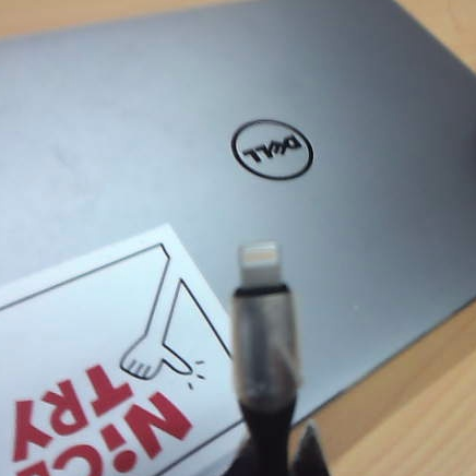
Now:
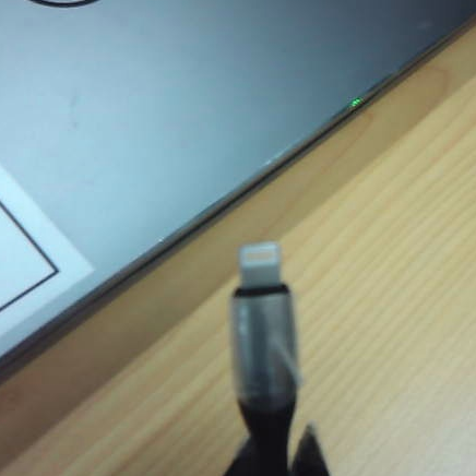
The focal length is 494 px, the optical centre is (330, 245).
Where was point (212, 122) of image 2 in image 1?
[376, 293]
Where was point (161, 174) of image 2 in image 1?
[335, 334]
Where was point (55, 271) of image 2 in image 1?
hidden
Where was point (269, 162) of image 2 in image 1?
[418, 334]
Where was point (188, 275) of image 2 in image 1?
[339, 422]
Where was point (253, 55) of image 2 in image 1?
[409, 237]
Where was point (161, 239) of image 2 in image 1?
[333, 393]
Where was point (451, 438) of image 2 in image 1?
out of view
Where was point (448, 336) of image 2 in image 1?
out of view
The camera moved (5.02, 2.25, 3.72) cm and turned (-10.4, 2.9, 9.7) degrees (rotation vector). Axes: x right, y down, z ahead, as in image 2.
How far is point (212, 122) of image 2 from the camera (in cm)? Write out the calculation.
Same point in image 1: (376, 293)
Lens distortion: small
Without the rotation = (376, 293) rotated by (10.4, -2.9, -9.7) degrees = (351, 197)
Disparity in x = 351 - 212 = 139 px
Pixels from centre = 351 - 330 = 21 px
Depth = (focal length · move right - pixels from centre · move ahead) / disparity = (494 · 5.02 - 21 · 3.72) / 139 = (2479.88 - 78.12) / 139 = 2401.76 / 139 = 17.3 cm
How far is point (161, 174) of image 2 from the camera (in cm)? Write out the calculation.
Same point in image 1: (335, 334)
Lens distortion: small
Without the rotation = (335, 334) rotated by (10.4, -2.9, -9.7) degrees = (317, 244)
Disparity in x = 317 - 161 = 156 px
Pixels from centre = 317 - 330 = -13 px
Depth = (focal length · move right - pixels from centre · move ahead) / disparity = (494 · 5.02 - (-13) · 3.72) / 156 = (2479.88 - (-48.36)) / 156 = 2528.24 / 156 = 16.2 cm
